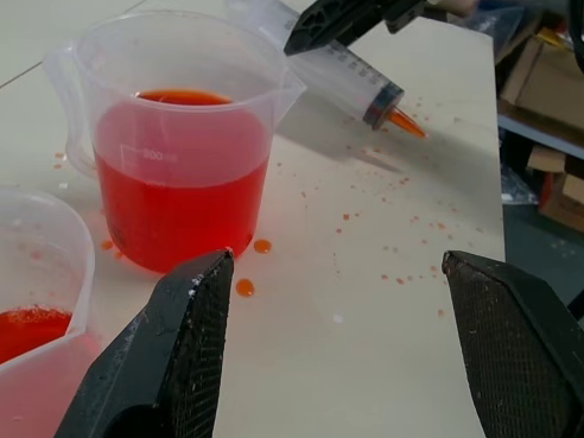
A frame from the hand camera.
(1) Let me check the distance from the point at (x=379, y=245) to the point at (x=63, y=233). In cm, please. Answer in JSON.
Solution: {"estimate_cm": 18.8}
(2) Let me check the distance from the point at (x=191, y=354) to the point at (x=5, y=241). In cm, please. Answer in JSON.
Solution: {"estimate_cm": 14.4}
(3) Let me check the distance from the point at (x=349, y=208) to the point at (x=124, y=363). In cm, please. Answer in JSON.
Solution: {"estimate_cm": 26.2}
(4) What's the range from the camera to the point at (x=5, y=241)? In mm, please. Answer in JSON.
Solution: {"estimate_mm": 178}
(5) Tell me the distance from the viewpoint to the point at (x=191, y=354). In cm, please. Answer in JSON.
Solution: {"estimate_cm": 7.0}
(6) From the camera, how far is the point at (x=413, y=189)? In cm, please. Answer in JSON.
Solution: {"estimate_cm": 34.5}
